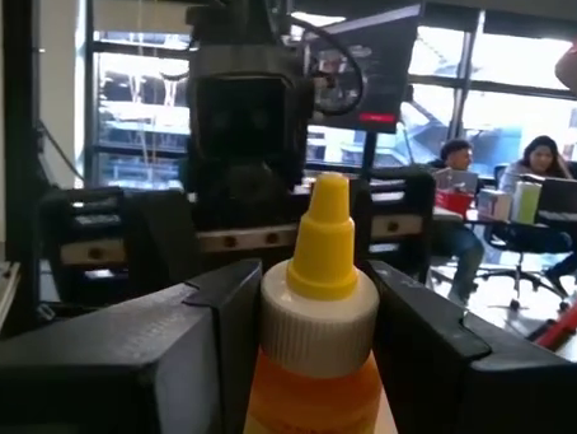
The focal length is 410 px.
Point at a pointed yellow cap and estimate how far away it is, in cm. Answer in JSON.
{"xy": [323, 275], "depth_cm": 8.4}
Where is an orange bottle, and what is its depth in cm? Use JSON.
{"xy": [317, 381], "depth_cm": 8.6}
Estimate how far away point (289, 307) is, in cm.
8.3
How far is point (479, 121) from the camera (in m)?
3.443
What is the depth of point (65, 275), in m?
0.189
